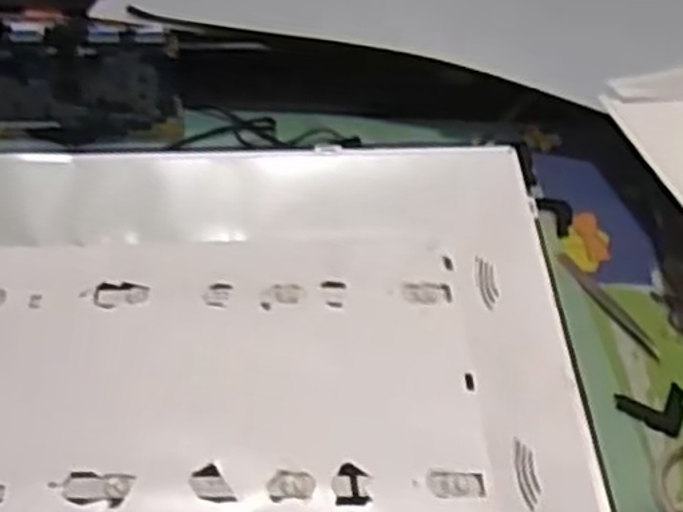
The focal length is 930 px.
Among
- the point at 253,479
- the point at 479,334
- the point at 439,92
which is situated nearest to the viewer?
the point at 253,479

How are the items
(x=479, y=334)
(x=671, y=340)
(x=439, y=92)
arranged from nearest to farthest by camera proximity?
1. (x=479, y=334)
2. (x=671, y=340)
3. (x=439, y=92)

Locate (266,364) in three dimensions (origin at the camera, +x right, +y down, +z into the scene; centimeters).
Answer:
(-5.3, 7.7, 65.9)

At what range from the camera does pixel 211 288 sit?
27.67 inches

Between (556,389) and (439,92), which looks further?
(439,92)

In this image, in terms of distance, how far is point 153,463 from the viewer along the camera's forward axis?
60.4cm

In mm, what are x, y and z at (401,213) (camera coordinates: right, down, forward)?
(48, -34, 756)

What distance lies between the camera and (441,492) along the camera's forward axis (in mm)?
606

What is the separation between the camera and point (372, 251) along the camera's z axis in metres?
0.737

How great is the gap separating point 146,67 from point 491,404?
43.2 centimetres

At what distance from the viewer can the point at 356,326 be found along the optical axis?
69.3cm

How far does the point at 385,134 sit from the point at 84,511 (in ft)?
1.551

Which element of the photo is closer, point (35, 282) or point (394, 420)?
point (394, 420)

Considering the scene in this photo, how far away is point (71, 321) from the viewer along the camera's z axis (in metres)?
0.676

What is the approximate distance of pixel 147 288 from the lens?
2.313 ft

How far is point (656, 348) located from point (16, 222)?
1.690ft

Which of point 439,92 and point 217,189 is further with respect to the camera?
point 439,92

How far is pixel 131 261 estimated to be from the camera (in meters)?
0.724

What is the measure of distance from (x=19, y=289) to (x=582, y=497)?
425mm

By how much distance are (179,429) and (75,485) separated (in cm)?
7.6

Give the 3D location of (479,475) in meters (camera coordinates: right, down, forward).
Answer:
(0.089, 0.142, 0.614)

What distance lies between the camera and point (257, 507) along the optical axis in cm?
59.0

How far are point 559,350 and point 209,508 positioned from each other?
0.842 ft
